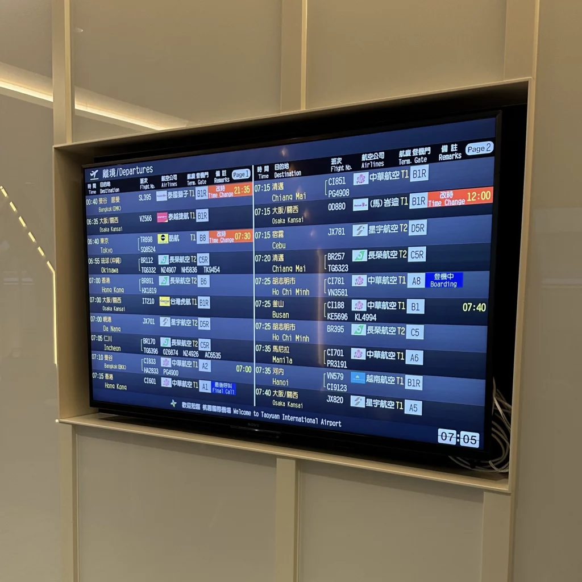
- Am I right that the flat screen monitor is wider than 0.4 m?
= yes
